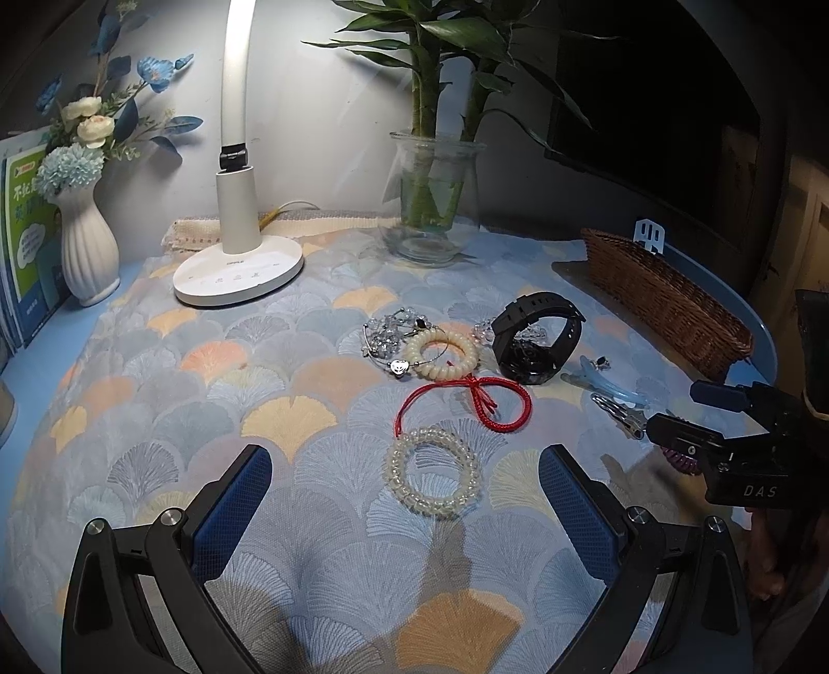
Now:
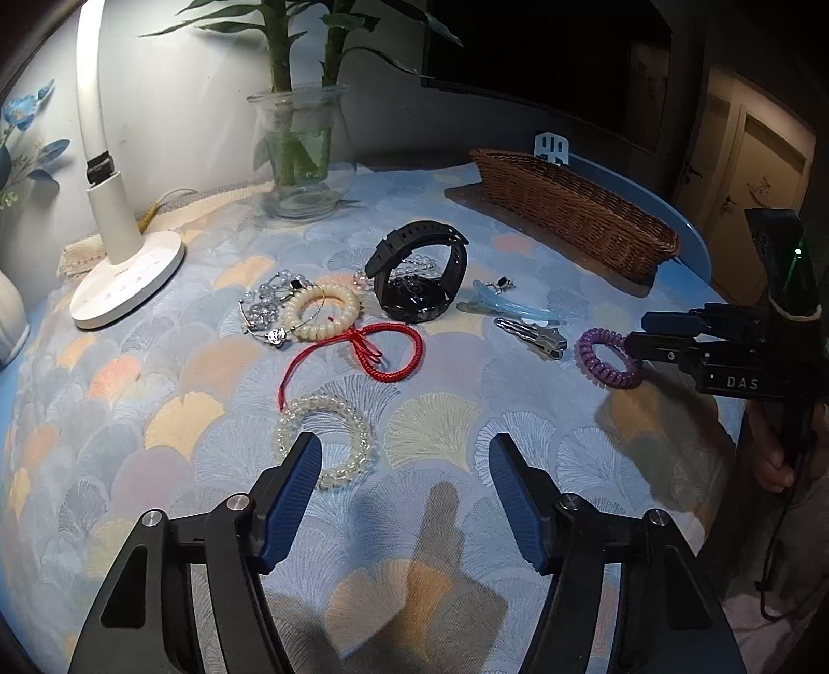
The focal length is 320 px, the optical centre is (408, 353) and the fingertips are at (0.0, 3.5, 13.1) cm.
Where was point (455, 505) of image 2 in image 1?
[540, 551]
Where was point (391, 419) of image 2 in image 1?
[498, 465]
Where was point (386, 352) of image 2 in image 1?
[499, 405]
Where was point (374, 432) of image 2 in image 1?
[482, 473]
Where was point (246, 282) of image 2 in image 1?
[368, 308]
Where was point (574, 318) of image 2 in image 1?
[657, 404]
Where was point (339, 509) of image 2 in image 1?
[437, 536]
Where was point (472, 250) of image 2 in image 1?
[583, 327]
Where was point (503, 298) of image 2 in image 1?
[601, 376]
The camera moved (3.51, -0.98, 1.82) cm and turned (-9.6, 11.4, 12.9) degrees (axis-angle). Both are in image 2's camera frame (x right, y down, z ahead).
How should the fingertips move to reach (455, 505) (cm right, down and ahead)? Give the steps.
Match in image 1: (540, 551)
Lens distortion: too large to triangulate
Depth by eye ≈ 13.9 cm
Right of the camera ≈ 2.2 cm
Down from the camera ≈ 7.2 cm
Offset = (right, down, depth) - fingertips = (2.2, 7.2, 13.9) - (0.0, 3.5, 13.1) = (2.2, 3.7, 0.8) cm
Between the fingers? no
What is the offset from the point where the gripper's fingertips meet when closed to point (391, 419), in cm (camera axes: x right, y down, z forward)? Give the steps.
Match in image 1: (498, 465)
Lens distortion: too large to triangulate
Depth by eye ≈ 17.0 cm
Right of the camera = (x - centre x) * depth / focal length = (391 - 408) * 17.0 / 320 = -0.9 cm
Down from the camera = (y - centre y) * depth / focal length = (419 - 353) * 17.0 / 320 = 3.5 cm
Offset = (right, down, depth) - fingertips = (-0.9, 3.5, 17.0) - (0.0, 3.5, 13.1) = (-0.9, 0.0, 3.9) cm
Between the fingers? no
